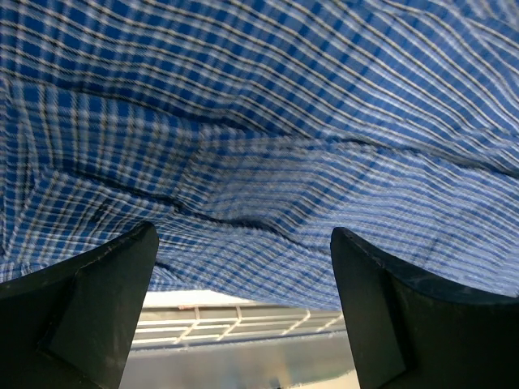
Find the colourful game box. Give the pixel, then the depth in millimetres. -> I can't see the colourful game box here.
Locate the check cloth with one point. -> column 268, row 121
